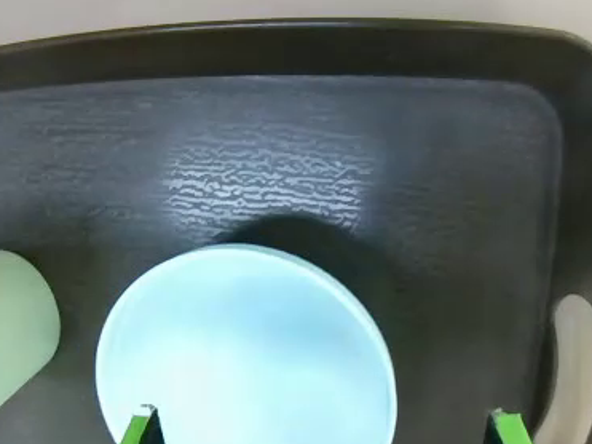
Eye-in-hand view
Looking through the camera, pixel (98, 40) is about two hundred twenty-two millimetres away.
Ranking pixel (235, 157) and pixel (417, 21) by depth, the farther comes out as pixel (235, 157).
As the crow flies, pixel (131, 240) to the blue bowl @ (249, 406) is ninety-four millimetres.
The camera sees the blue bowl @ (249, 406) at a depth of two hundred fifteen millimetres.
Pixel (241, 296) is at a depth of one hundred ninety-nine millimetres.
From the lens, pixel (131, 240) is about two hundred fifty-six millimetres away.
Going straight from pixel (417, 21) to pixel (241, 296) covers one hundred seventeen millimetres.
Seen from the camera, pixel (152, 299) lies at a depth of two hundred two millimetres.
